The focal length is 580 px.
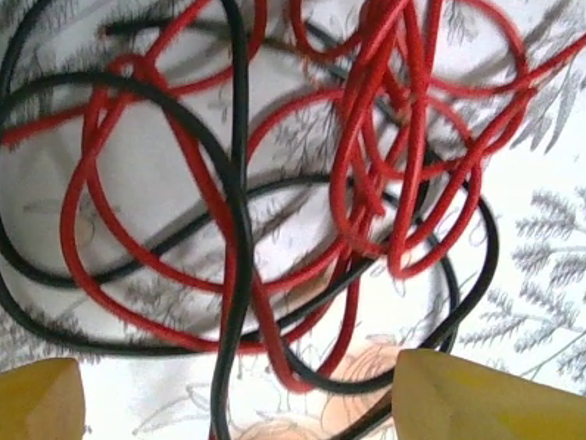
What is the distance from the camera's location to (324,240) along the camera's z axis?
164mm

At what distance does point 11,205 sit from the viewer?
129mm

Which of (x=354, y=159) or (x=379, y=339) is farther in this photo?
(x=379, y=339)

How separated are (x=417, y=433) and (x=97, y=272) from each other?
86mm

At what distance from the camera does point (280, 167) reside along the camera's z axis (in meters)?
0.156

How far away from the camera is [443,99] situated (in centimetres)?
17.3

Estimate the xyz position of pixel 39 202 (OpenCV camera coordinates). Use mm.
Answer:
(-61, -4, 132)

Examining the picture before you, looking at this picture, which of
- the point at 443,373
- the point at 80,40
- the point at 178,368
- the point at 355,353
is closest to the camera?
the point at 443,373

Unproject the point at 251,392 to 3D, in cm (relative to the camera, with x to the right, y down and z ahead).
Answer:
(-1.2, 4.7, 16.0)

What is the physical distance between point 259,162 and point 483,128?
7.3cm

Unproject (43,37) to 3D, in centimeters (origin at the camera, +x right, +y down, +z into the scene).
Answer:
(-5.9, -4.3, 12.7)

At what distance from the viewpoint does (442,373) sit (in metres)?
0.085

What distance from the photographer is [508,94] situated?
0.183m

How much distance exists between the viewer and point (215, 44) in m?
0.144

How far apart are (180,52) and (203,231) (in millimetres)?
47

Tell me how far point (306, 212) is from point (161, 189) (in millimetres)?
41

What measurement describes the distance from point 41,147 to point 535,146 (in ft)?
0.488

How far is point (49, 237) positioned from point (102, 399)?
0.143 feet

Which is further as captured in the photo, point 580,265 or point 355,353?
point 580,265

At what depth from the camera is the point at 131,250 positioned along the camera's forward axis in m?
0.137

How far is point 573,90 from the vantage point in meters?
0.193

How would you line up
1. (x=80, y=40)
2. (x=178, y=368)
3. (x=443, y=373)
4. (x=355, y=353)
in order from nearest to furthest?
1. (x=443, y=373)
2. (x=80, y=40)
3. (x=178, y=368)
4. (x=355, y=353)

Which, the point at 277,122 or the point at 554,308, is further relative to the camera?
the point at 554,308
